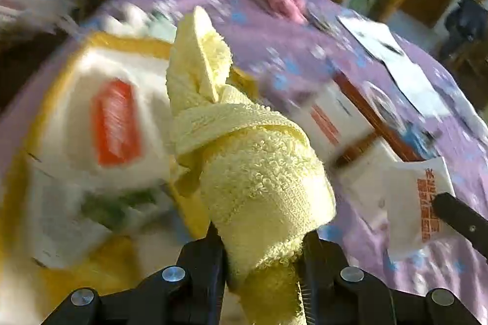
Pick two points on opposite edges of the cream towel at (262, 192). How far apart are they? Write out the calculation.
Physical size ≈ 4.2 cm
Endpoints: (208, 213), (323, 170)
Apparent size = √((323 - 208)² + (213 - 170)²) = 123 px
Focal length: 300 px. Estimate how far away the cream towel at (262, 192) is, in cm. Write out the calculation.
Distance from the camera = focal length × physical size / apparent size = 300 × 4.2 / 123 = 10.2 cm
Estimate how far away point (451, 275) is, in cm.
31.1
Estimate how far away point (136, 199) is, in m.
0.203
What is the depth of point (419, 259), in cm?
31.1
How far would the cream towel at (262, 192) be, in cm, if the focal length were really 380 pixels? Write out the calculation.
Distance from the camera = focal length × physical size / apparent size = 380 × 4.2 / 123 = 13.0 cm
